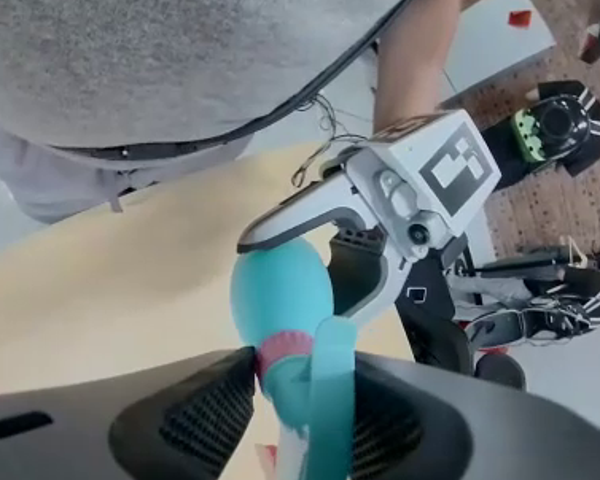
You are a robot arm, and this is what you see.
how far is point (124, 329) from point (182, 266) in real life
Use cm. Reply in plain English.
Close to 12.8 cm.
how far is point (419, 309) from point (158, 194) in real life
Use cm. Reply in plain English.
Close to 82.8 cm.
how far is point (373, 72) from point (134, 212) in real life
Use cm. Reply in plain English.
Close to 262.3 cm.
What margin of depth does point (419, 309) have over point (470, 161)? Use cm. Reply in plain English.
It's 62.5 cm farther away.
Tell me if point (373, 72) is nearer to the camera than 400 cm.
yes
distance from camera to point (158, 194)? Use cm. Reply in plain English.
Depth: 34.4 cm.
